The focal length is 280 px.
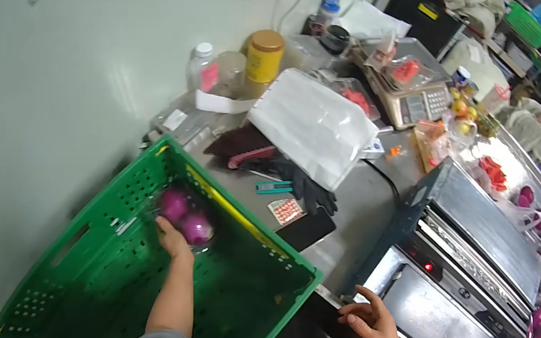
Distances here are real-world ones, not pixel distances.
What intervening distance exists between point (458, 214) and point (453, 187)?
0.071 m

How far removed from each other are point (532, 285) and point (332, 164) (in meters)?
0.689

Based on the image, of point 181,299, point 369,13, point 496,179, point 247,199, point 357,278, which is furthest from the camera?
point 369,13

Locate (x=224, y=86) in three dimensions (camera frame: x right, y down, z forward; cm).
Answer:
(-14.1, -24.6, 81.4)

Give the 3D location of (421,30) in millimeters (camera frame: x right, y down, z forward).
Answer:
(896, -896, 1424)

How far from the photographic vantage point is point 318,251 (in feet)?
2.106

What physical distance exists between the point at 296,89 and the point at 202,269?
473 millimetres

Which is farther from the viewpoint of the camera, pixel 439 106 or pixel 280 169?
pixel 439 106

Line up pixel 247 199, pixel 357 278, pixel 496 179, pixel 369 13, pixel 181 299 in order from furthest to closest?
pixel 369 13 → pixel 496 179 → pixel 247 199 → pixel 357 278 → pixel 181 299

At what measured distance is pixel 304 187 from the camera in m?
0.691

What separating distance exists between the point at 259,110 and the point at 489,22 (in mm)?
1886

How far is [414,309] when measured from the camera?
492mm

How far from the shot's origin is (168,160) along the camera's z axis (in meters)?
0.585

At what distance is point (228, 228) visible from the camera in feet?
2.167

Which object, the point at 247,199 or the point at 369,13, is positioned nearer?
the point at 247,199

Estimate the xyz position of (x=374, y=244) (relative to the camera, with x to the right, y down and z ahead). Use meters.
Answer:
(0.260, 0.190, 0.661)

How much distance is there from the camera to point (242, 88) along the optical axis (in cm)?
82.1

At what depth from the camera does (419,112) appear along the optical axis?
88.1cm

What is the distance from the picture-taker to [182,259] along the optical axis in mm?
509

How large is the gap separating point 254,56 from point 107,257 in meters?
0.675

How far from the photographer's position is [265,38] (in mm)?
779

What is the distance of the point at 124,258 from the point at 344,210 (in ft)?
1.863
